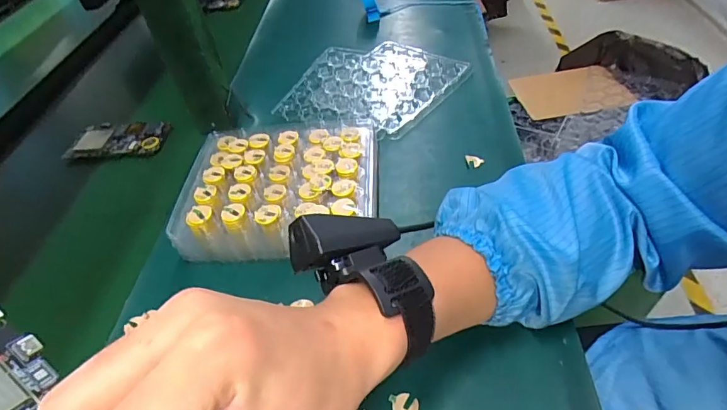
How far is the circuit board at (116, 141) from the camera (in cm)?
56.4
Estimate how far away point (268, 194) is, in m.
0.401
